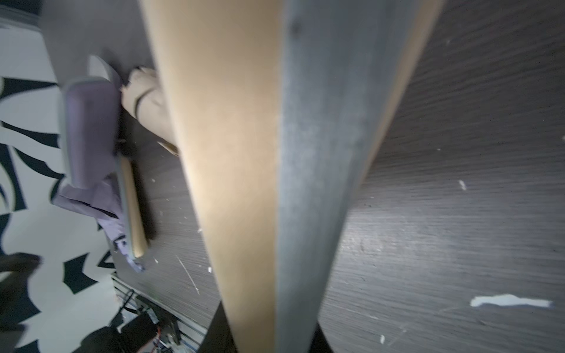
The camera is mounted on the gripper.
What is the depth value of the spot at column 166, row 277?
about 16.8 in
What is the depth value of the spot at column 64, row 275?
about 22.7 in
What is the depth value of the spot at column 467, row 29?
about 4.1 in
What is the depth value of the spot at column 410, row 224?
about 5.5 in
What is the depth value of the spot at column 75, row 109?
about 9.9 in
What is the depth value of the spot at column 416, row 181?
about 5.2 in
